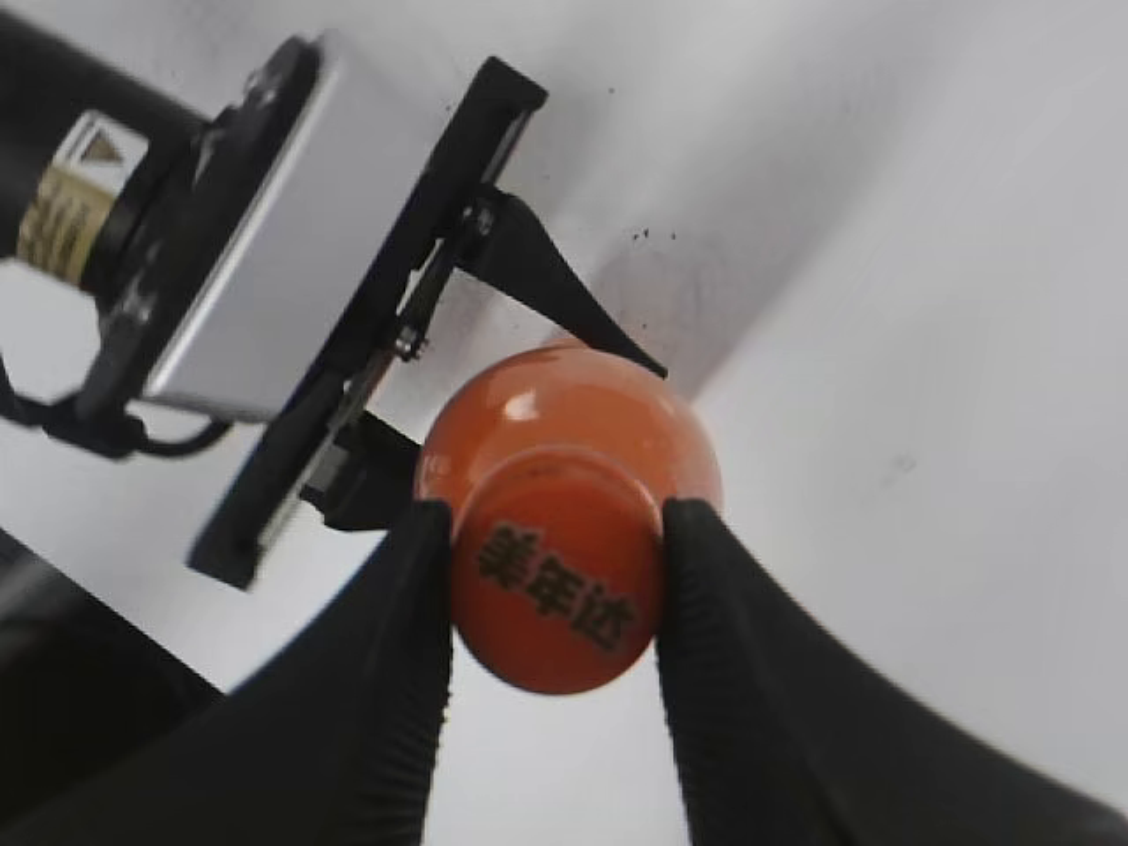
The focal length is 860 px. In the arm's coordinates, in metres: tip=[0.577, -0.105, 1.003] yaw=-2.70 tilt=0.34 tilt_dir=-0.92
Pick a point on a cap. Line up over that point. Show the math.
Cap: at (556, 605)
Going straight down, the gripper lands at: (559, 573)
Gap right in the image ≈ -0.001 m
Gap up in the image ≈ -0.002 m
Image right, in the arm's axes = (cos(yaw), sin(yaw)) = (cos(-2.70), sin(-2.70)) = (-0.904, -0.427)
Image up, in the arm's axes = (-sin(yaw), cos(yaw)) = (0.427, -0.904)
Move = gap right × image right + gap up × image up = -0.001 × (-0.904, -0.427) + (-0.002) × (0.427, -0.904) = (0.000, 0.002) m
Target = tip + move = (0.577, -0.105) + (0.000, 0.002) = (0.577, -0.103) m
Length of the move = √(0.000² + 0.002²) = 0.002 m
Lined up already (within 0.02 m)? 0.002 < 0.02, so yes
